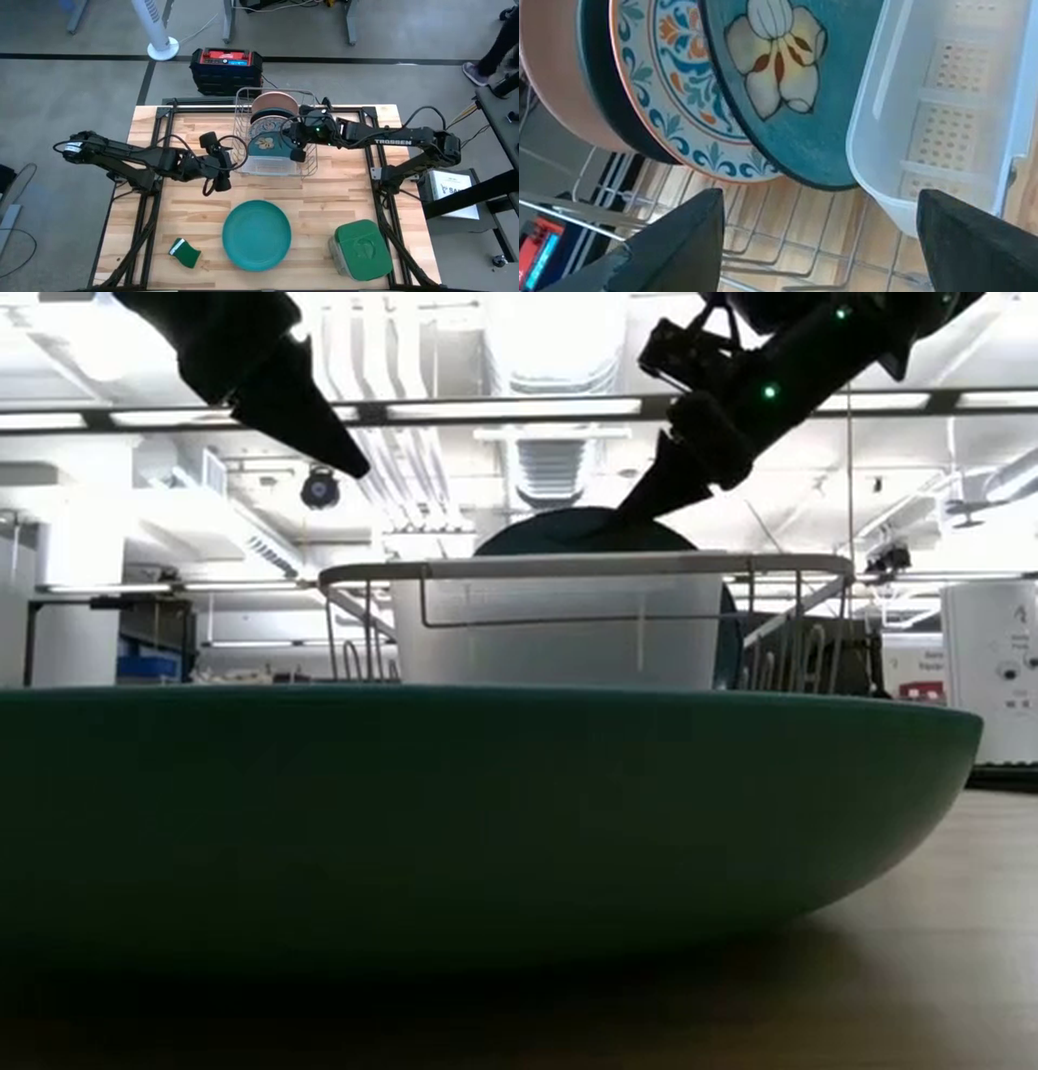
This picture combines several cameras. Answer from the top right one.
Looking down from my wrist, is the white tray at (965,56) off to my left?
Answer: No
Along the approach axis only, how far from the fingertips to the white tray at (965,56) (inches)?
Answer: 8.3 inches
